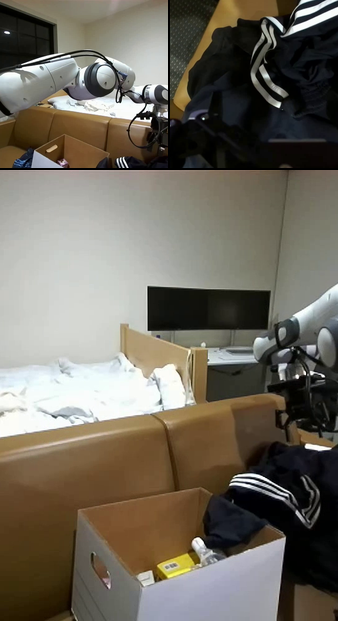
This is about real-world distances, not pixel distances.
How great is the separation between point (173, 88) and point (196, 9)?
487mm

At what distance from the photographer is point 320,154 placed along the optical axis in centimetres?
9.2

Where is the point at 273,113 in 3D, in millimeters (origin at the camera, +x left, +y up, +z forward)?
(-29, -44, 296)

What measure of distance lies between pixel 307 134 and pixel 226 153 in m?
0.199

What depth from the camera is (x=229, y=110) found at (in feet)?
1.063

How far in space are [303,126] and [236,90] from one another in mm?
129

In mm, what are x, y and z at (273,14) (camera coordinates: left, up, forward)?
(-52, 185, 517)

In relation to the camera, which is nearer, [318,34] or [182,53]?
[318,34]

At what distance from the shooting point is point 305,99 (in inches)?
11.33

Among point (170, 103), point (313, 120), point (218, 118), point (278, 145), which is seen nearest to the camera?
point (278, 145)

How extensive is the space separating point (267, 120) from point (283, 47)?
0.443ft

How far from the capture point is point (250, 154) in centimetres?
8.1

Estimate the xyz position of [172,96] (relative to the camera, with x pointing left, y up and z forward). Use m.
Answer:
(0.498, -0.075, 1.149)

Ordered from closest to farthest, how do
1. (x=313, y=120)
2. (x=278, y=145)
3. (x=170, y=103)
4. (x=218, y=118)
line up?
(x=278, y=145) < (x=218, y=118) < (x=313, y=120) < (x=170, y=103)

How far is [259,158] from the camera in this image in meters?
0.076

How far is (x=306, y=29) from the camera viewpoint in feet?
0.971

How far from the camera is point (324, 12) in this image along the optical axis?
28.9cm

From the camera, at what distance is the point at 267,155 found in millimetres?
77

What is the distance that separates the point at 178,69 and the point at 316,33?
0.998m

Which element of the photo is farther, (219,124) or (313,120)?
(313,120)

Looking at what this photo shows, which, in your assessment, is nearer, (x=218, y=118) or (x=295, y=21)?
(x=218, y=118)

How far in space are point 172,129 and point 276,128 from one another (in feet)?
0.661

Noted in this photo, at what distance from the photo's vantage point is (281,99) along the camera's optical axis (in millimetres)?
287
